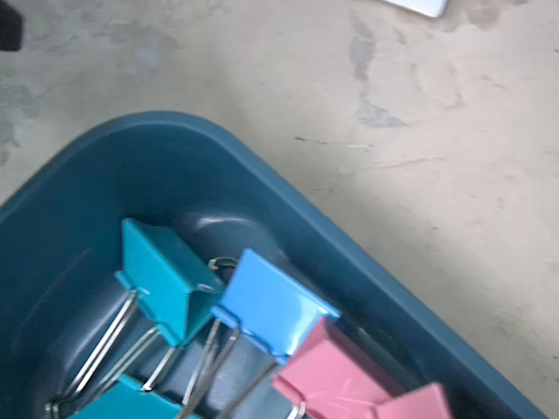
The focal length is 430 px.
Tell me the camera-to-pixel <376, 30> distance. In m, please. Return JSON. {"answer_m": 0.255}
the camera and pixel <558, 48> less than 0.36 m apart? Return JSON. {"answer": true}
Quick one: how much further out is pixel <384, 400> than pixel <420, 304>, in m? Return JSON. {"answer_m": 0.021}
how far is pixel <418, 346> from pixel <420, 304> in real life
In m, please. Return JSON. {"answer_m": 0.030}
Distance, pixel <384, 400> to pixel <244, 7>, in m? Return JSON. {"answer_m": 0.229}
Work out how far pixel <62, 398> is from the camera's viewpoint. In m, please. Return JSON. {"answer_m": 0.228}
